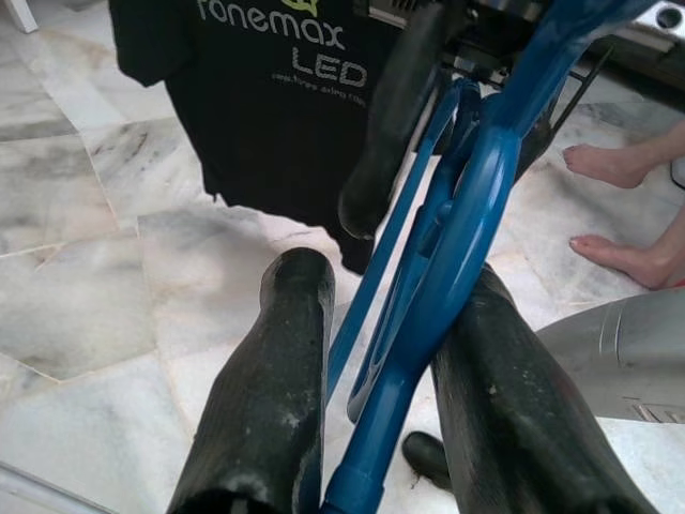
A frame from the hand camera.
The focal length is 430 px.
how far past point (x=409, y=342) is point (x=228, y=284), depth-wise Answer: ~0.838 metres
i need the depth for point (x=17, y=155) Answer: ~1.046 metres
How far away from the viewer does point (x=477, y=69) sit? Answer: ~0.144 metres
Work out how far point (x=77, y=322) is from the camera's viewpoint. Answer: ~0.840 metres
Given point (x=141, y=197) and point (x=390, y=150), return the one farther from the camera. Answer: Point (x=141, y=197)
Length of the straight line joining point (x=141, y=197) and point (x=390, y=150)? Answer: ~1.014 metres
